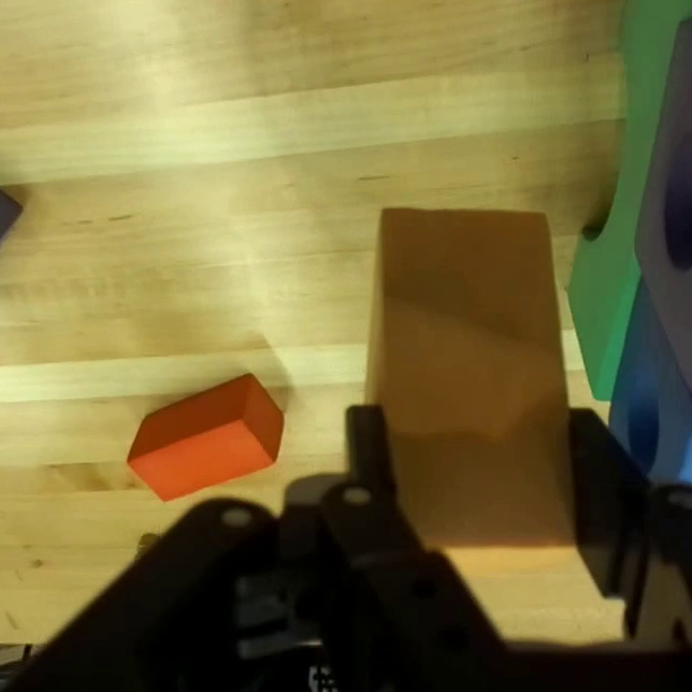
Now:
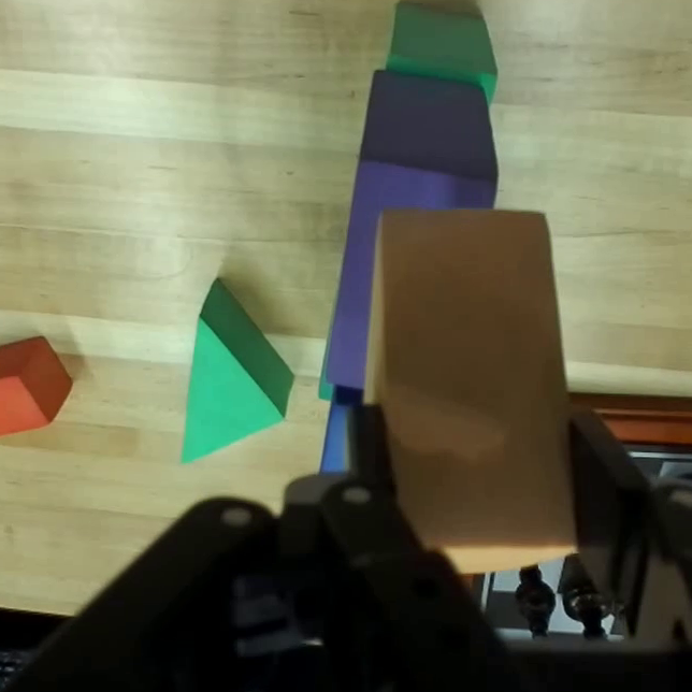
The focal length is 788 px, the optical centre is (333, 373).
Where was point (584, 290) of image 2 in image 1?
out of view
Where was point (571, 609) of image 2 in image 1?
out of view
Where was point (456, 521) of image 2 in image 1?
moved
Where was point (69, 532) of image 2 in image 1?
hidden
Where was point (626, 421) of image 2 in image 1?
out of view
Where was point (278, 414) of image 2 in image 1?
hidden
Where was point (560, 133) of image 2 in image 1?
out of view
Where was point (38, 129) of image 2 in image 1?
[237, 160]
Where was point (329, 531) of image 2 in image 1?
on the gripper
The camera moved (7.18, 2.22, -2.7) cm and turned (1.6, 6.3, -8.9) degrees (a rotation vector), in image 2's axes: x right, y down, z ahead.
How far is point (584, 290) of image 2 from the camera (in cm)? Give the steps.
Match in image 1: out of view, so can't triangulate
Depth ≈ 38.7 cm
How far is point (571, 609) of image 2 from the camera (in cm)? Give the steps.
Match in image 1: out of view, so can't triangulate
Depth ≈ 48.7 cm
